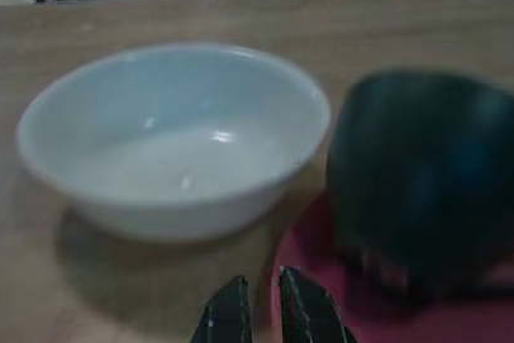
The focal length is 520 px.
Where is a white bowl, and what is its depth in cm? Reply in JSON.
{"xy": [172, 143], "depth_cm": 30.4}
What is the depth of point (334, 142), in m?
0.210
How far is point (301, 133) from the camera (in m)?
0.273
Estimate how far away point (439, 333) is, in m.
0.204
